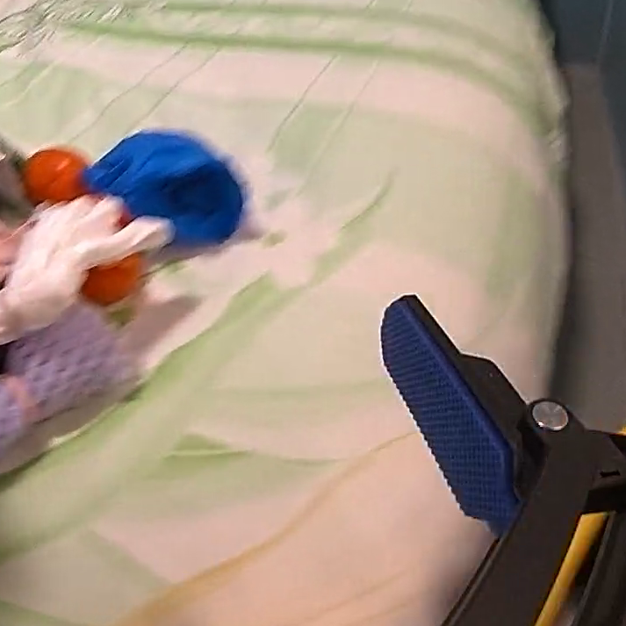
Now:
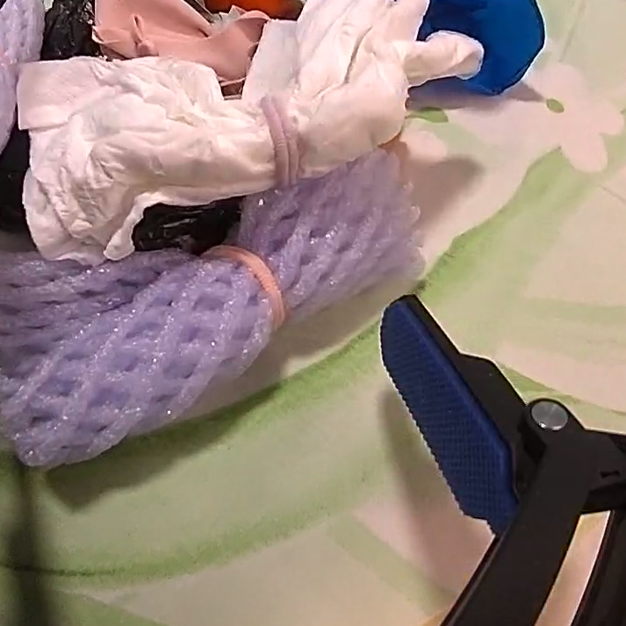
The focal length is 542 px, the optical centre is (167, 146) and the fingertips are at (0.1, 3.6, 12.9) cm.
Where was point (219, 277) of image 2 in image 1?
out of view
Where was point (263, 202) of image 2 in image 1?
[16, 347]
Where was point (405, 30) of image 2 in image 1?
[91, 232]
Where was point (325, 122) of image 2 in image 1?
[22, 303]
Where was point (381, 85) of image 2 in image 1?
[52, 278]
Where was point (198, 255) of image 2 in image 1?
out of view
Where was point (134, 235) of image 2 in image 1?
out of view
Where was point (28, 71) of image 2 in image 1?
out of view
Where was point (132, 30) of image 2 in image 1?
out of view
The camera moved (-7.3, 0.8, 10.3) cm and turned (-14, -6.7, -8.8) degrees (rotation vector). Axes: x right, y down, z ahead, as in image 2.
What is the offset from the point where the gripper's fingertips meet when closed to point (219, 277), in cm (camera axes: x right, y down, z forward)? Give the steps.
In image 1: out of view, so can't triangulate
Depth by eye: about 12.7 cm
Right of the camera = (x - centre x) * depth / focal length = (219 - 167) * 12.7 / 542 = 1.2 cm
Down from the camera = (y - centre y) * depth / focal length = (277 - 146) * 12.7 / 542 = 3.1 cm
Offset = (right, down, depth) - fingertips = (1.2, 3.1, 12.7) - (0.1, 3.6, 12.9) = (1.1, -0.5, -0.2) cm
Between the fingers? yes
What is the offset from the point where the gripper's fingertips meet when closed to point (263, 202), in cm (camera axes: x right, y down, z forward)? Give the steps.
In image 1: (16, 347)
Lens distortion: too large to triangulate
Depth by eye: about 13.9 cm
Right of the camera = (x - centre x) * depth / focal length = (263 - 167) * 13.9 / 542 = 2.5 cm
Down from the camera = (y - centre y) * depth / focal length = (202 - 146) * 13.9 / 542 = 1.4 cm
Offset = (right, down, depth) - fingertips = (2.5, 1.4, 13.9) - (0.1, 3.6, 12.9) = (2.4, -2.2, 1.0) cm
Between the fingers? no
